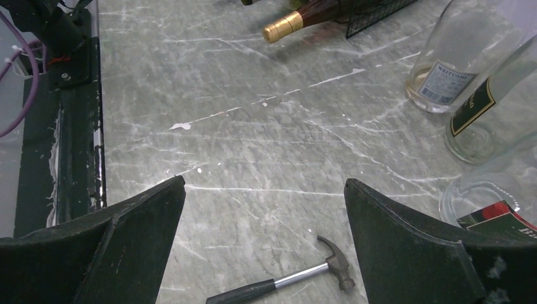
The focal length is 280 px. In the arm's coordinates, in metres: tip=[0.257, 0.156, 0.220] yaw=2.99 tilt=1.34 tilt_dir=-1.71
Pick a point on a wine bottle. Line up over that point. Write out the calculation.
Wine bottle: pixel (492, 120)
Going straight down, the gripper lands at: (278, 244)
Gap right in the image ≈ 0.239 m
Gap up in the image ≈ 0.114 m
Image right, in the arm's axes = (cos(yaw), sin(yaw)) = (cos(2.99), sin(2.99)) = (-0.989, 0.151)
Image up, in the arm's axes = (-sin(yaw), cos(yaw)) = (-0.151, -0.989)
Move = gap right × image right + gap up × image up = 0.239 × (-0.989, 0.151) + 0.114 × (-0.151, -0.989) = (-0.254, -0.077) m
New position = tip + move = (0.257, 0.156) + (-0.254, -0.077) = (0.003, 0.079) m
Distance to move = √((-0.254)² + (-0.077)²) = 0.265 m
Lined up before the move (within 0.02 m)? 0.265 ≥ 0.02, so no
